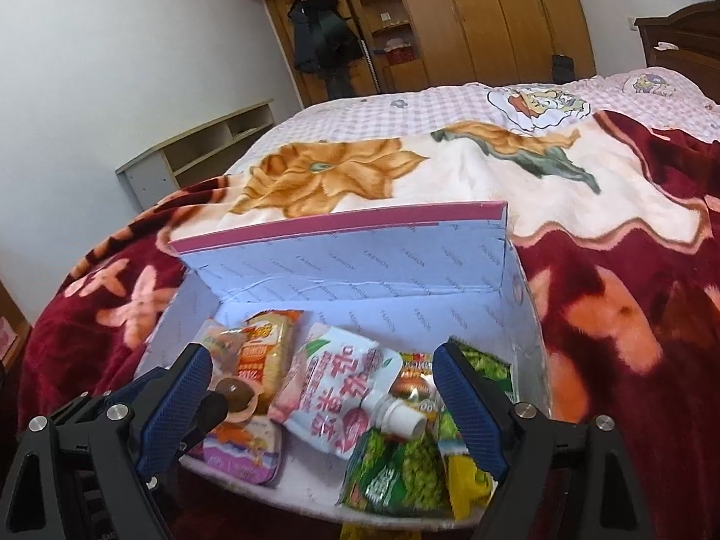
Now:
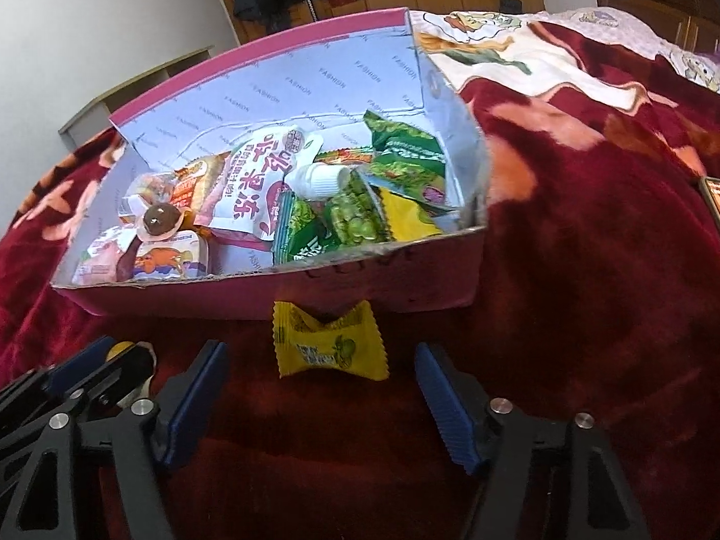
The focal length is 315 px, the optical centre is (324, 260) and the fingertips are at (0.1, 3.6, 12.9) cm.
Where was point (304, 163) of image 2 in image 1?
[382, 390]
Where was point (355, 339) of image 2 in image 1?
out of view
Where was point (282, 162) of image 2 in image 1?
[361, 386]
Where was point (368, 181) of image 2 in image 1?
[438, 440]
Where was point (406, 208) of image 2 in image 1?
[466, 470]
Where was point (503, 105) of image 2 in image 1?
[578, 304]
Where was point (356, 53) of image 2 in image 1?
[443, 239]
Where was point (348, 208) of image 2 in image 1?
[417, 462]
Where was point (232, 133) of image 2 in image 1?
[302, 285]
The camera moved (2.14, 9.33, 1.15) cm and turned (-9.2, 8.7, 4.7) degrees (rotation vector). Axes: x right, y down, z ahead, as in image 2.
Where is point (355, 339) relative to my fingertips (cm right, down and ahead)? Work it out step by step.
In image 1: out of view, so can't triangulate
Depth by eye ≈ 11.8 cm
Right of the camera = (x - centre x) × depth / focal length = (355 - 324) × 11.8 / 315 = 1.2 cm
Down from the camera = (y - centre y) × depth / focal length = (339 - 260) × 11.8 / 315 = 3.0 cm
From the fingertips = (right, down, depth) - fingertips = (1.2, 3.0, 11.8) - (0.1, 3.6, 12.9) = (1.1, -0.6, -1.1) cm
Between the fingers? yes
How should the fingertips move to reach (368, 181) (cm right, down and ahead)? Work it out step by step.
In image 1: (438, 440)
Lens distortion: too large to triangulate
Depth by eye ≈ 12.8 cm
Right of the camera = (x - centre x) × depth / focal length = (368 - 324) × 12.8 / 315 = 1.8 cm
Down from the camera = (y - centre y) × depth / focal length = (181 - 260) × 12.8 / 315 = -3.2 cm
From the fingertips = (right, down, depth) - fingertips = (1.8, -3.2, 12.8) - (0.1, 3.6, 12.9) = (1.7, -6.8, -0.1) cm
Between the fingers? no
